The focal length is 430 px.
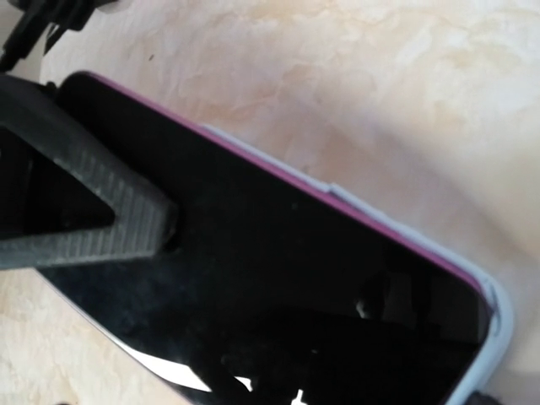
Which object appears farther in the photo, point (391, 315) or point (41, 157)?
point (41, 157)

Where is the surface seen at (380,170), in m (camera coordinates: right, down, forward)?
(0.035, -0.010, 0.129)

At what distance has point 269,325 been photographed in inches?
4.17

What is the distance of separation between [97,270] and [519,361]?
11.8 cm

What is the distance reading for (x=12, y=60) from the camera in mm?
145

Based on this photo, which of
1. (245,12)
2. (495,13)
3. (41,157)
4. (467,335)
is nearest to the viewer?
(467,335)

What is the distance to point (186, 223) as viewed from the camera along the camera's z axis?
115 mm

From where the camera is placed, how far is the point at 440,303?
9.2cm

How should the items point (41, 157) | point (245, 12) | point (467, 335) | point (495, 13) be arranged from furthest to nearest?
1. point (245, 12)
2. point (41, 157)
3. point (495, 13)
4. point (467, 335)

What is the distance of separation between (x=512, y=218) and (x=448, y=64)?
1.97 inches

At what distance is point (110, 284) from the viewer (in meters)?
0.123

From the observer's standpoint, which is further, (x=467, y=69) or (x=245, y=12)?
(x=245, y=12)

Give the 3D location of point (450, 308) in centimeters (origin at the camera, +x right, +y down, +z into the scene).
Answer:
(4.2, 2.4, 9.1)

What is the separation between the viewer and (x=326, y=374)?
0.100 metres

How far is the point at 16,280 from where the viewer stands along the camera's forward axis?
37.4 cm

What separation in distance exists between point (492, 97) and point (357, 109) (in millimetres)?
45

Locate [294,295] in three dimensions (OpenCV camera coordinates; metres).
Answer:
(0.007, 0.023, 0.104)

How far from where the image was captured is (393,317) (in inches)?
3.75

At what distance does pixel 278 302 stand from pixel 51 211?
8.2 centimetres

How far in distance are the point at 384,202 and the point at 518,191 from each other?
0.039 meters

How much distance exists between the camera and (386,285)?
96 millimetres

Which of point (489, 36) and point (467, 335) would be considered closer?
point (467, 335)
